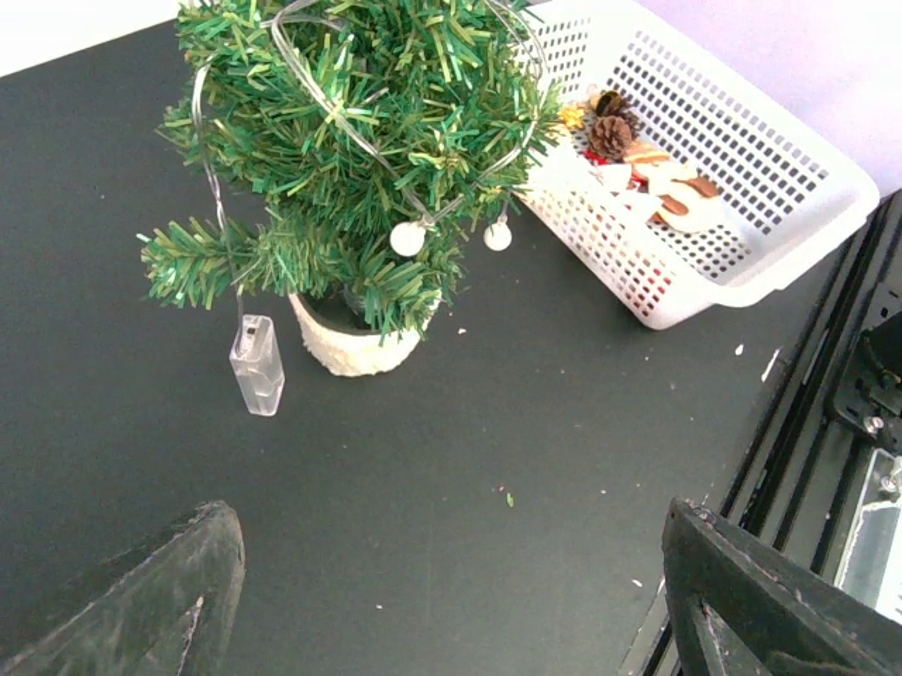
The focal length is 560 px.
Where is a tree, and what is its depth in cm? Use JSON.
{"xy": [424, 76], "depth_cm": 21.2}
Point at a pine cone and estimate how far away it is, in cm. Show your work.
Location: (609, 137)
Opposite edges: (592, 127), (629, 146)
Size in pixels = √((629 − 592)² + (146 − 127)²) = 42 px
True size ≈ 4.3 cm
Depth = focal length × true size / size in pixels = 560 × 4.3 / 42 = 57.3 cm
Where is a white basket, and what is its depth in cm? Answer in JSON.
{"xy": [797, 196], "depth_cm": 52.9}
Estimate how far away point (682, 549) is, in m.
0.086
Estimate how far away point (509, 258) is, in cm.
50.0
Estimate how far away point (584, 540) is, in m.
0.378
